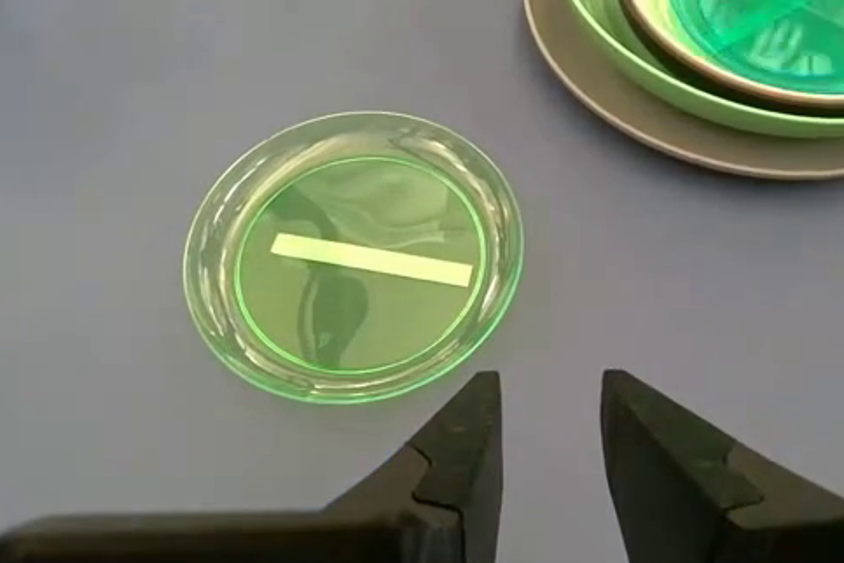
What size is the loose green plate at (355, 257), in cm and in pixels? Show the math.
Physical size: about 16.4 cm
Edge pixels: (184, 257), (521, 257)
Size in the image = 521 - 184 = 337 px
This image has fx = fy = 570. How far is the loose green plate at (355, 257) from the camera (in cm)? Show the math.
Distance from the camera = focal length * physical size / size in the image = 570 * 16.4 / 337 = 27.7 cm
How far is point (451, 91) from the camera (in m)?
0.32
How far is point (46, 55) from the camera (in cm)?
33.7
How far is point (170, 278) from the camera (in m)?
0.27
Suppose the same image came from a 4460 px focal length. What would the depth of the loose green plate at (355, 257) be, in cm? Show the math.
Distance from the camera = focal length * physical size / size in the image = 4460 * 16.4 / 337 = 217.0 cm
